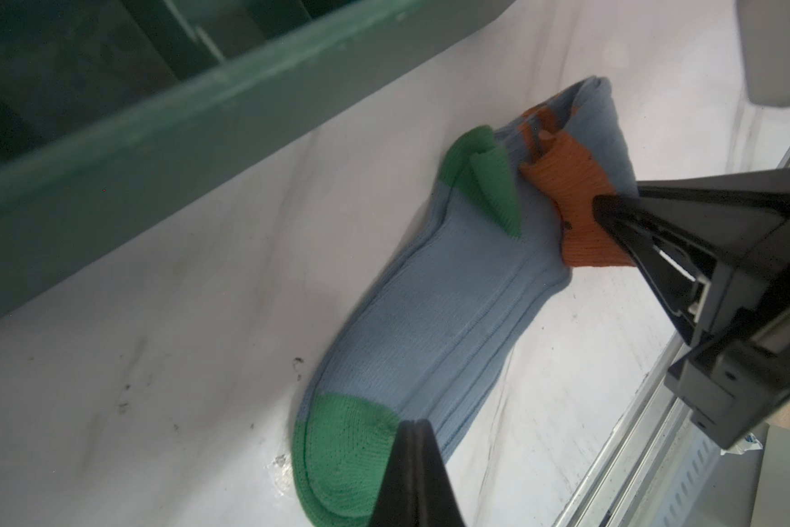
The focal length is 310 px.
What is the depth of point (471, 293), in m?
0.163
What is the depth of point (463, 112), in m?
0.169
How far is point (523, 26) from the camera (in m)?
0.188
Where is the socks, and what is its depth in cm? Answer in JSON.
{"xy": [437, 303], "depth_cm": 15.5}
